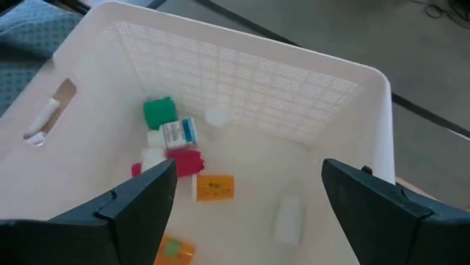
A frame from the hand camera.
<question>Give the lateral move that would center the gripper on the basket at [307, 101]. Tell me briefly.</question>
<answer>About 3.9 inches to the right, I think.</answer>
<question>Give me the range from the camera to the basket at [307, 101]. Tell me briefly.</question>
<answer>The basket at [307, 101] sits about 14.0 inches away.</answer>
